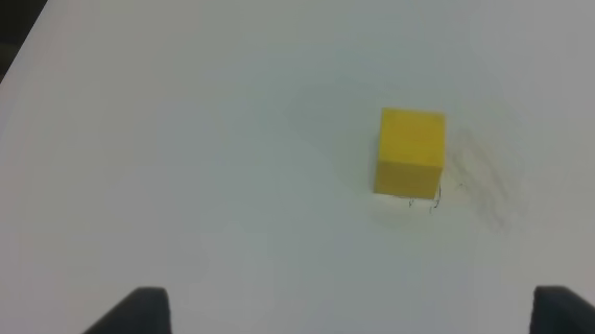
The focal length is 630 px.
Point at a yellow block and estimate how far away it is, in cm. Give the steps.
Location: (410, 152)
Endpoints: (405, 198), (416, 111)
Apparent size = √((416 − 405)² + (198 − 111)²) = 88 px
Physical size ≈ 5.6 cm
Distance = focal length × physical size / apparent size = 630 × 5.6 / 88 = 40.1 cm
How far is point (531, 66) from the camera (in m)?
0.475
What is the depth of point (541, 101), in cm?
45.5
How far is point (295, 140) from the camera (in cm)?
43.4
